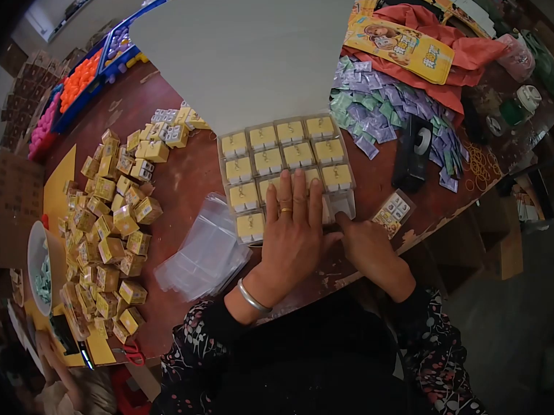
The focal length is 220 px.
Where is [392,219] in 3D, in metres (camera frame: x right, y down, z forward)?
(0.201, 0.021, 0.354)

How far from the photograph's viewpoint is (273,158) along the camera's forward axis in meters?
0.366

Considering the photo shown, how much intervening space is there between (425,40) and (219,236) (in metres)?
0.716

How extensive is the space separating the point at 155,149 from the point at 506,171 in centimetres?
92.2

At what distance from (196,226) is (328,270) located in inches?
10.52

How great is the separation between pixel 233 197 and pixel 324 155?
0.164m

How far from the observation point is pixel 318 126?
0.366 meters

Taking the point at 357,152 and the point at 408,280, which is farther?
the point at 357,152

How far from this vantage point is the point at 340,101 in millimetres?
441

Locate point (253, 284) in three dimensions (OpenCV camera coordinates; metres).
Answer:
(-0.033, 0.101, 0.280)

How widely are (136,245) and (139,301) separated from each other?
0.418ft

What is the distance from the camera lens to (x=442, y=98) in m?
0.366

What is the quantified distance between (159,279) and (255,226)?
0.256 m

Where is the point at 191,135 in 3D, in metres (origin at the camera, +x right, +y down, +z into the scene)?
(-0.206, -0.170, 0.482)

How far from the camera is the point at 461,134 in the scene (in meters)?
0.406

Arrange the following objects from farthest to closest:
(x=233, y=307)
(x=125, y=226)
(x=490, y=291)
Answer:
1. (x=490, y=291)
2. (x=125, y=226)
3. (x=233, y=307)

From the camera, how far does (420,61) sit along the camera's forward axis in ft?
1.210

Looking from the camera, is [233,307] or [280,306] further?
[280,306]

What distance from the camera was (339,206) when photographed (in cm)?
41.3

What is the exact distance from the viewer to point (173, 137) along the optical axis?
17.61 inches

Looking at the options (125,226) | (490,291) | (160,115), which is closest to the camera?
(125,226)

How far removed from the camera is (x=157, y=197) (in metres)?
0.470
